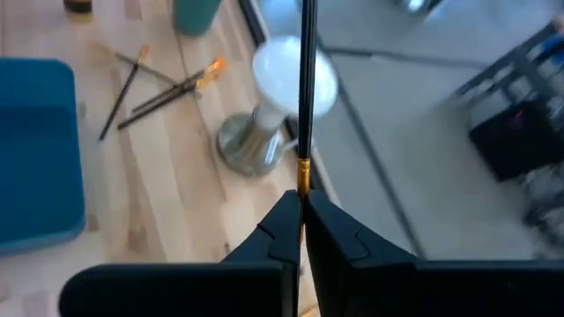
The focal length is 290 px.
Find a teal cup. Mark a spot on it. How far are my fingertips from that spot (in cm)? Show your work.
Where the fingertips would meet: pixel (308, 205), depth: about 10.9 cm
Teal cup: pixel (192, 14), depth: about 43.6 cm
Forward = object depth - fingertip depth = 43.6 - 10.9 = 32.7 cm
Right of the fingertips: about -14.5 cm
Down from the fingertips: about -23.5 cm
Distance = sqrt(forward^2 + right^2 + down^2) = sqrt(32.7^2 + (-14.5)^2 + (-23.5)^2) = 42.8 cm
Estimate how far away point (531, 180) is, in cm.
225.3
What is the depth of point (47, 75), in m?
0.304
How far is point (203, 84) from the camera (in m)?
0.444
